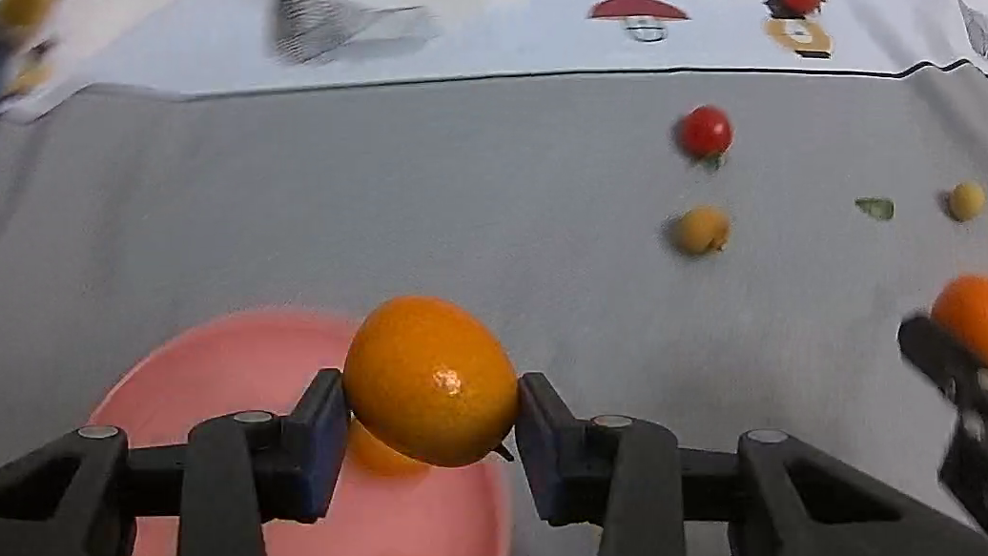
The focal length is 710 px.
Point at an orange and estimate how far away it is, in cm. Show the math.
Position in the image: (431, 380)
Opposite edges: (390, 445), (474, 318)
Size in the image = √((474 - 390)² + (445 - 318)²) = 152 px
True size ≈ 3.0 cm
Depth = focal length × true size / size in the image = 710 × 3.0 / 152 = 14.0 cm
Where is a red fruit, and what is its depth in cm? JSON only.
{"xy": [706, 132], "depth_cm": 42.2}
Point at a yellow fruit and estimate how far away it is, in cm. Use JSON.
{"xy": [701, 230], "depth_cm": 38.3}
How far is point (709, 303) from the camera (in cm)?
37.2
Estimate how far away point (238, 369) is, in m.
0.330
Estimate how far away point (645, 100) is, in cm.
46.1
